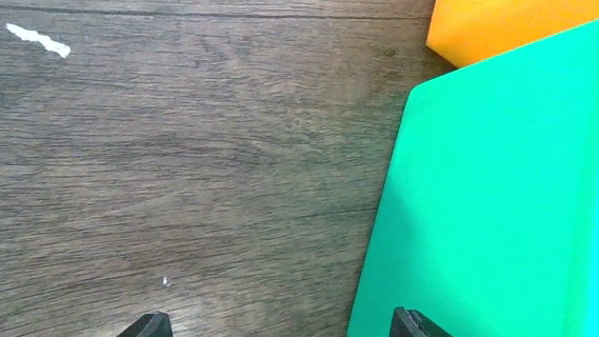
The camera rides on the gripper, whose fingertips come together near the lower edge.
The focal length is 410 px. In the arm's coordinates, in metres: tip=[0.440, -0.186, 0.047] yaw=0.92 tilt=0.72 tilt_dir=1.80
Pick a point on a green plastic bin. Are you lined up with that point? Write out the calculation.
Green plastic bin: at (492, 240)
Spot straight below the gripper: (226, 309)
Error right in the image ≈ 0.043 m
Error up in the image ≈ 0.021 m
Image right, in the arm's axes = (cos(yaw), sin(yaw)) = (cos(0.92), sin(0.92)) = (0.606, 0.796)
Image up, in the arm's axes = (-sin(yaw), cos(yaw)) = (-0.796, 0.606)
Move = error right × image right + error up × image up = 0.043 × (0.606, 0.796) + 0.021 × (-0.796, 0.606) = (0.009, 0.047) m
New position = tip + move = (0.440, -0.186) + (0.009, 0.047) = (0.449, -0.139) m
Distance to move = √(0.009² + 0.047²) = 0.048 m
Lined up (within 0.02 m)? 0.048 ≥ 0.02, so no
